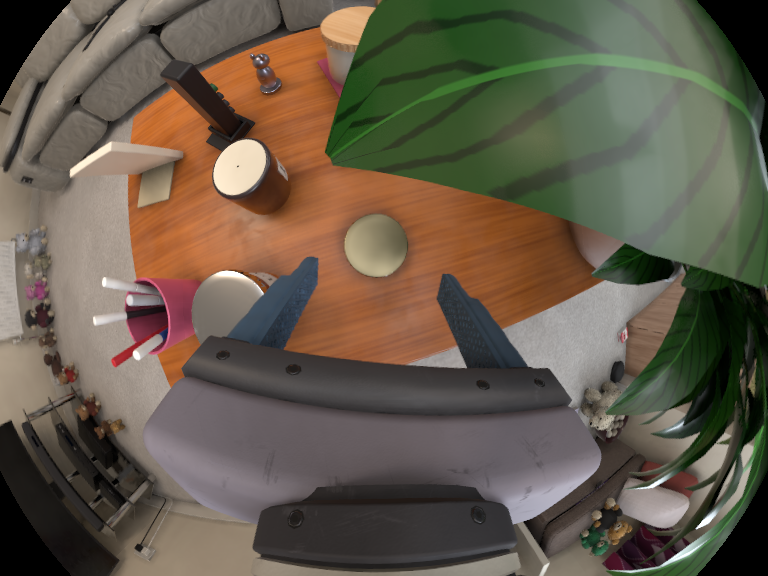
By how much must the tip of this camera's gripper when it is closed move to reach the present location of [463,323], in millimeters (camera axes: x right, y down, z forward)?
(52, 29, -60)

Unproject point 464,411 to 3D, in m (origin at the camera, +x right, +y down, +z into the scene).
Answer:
(0.022, 0.034, 0.063)

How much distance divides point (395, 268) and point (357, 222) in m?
0.069

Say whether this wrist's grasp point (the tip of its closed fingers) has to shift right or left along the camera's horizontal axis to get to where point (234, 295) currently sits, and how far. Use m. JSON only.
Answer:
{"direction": "left", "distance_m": 0.127}

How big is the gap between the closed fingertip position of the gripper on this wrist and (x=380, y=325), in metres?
0.116

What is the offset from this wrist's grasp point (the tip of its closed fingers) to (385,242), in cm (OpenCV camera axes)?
(0.5, -4.4, 8.2)

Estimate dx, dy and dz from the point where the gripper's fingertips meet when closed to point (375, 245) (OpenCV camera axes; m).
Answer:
(-0.006, -0.041, 0.081)

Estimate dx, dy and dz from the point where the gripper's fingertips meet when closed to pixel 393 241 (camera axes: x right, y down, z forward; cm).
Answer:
(1.5, -4.6, 8.3)

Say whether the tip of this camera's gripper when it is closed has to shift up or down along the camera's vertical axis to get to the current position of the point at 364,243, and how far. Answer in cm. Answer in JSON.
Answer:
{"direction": "up", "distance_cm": 4.3}

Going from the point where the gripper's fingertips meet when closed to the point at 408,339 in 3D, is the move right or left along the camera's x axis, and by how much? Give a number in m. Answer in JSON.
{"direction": "right", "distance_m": 0.034}

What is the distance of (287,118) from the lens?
0.921ft

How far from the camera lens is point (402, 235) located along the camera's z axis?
291 millimetres

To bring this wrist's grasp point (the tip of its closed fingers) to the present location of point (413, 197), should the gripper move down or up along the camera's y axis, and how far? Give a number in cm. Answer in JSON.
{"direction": "up", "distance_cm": 10.5}

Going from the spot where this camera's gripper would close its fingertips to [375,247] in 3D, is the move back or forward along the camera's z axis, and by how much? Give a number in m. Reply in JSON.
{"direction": "forward", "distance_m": 0.082}

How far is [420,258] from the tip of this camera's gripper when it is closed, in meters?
0.115

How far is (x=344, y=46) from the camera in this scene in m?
0.194

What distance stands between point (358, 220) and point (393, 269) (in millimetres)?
69

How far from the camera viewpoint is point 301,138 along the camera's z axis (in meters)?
0.285

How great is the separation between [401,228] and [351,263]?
0.070m

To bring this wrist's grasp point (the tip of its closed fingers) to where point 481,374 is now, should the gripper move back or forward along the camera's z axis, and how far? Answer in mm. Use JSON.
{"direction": "back", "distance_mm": 130}
